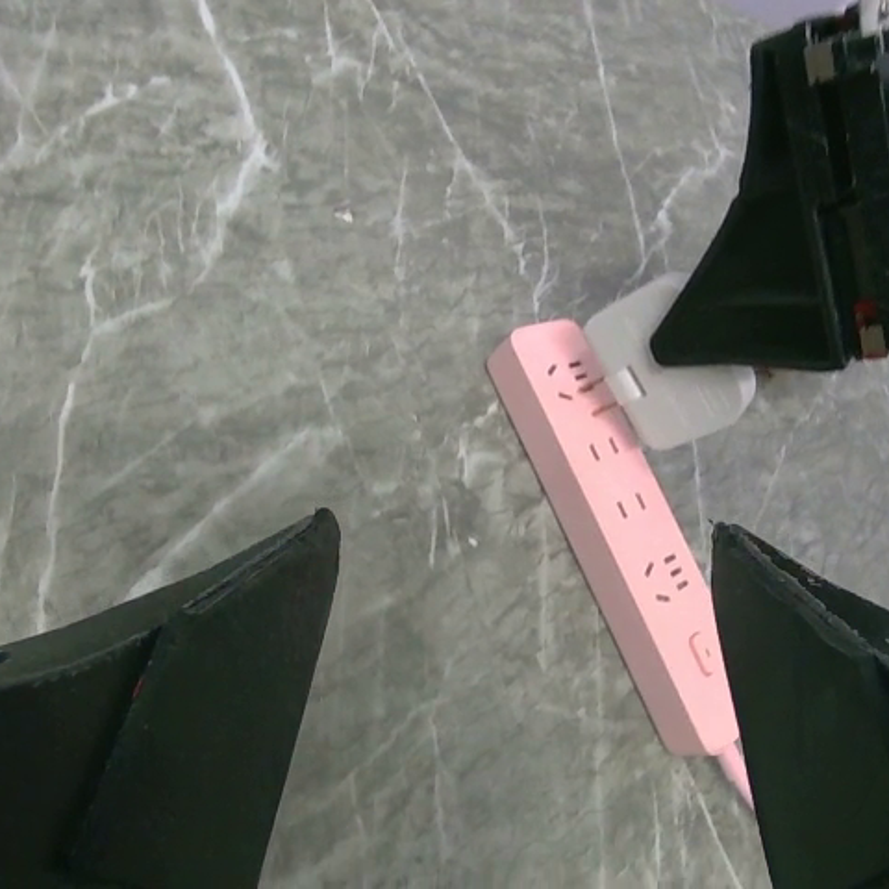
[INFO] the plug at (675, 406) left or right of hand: right
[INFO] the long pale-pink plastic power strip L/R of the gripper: right
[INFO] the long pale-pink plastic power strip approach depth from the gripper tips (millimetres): 76
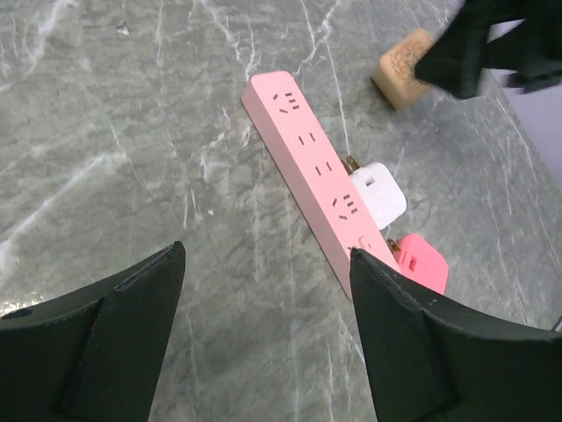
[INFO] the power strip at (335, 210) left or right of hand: right
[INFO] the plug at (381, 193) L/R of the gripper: right
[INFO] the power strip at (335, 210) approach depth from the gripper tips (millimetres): 91
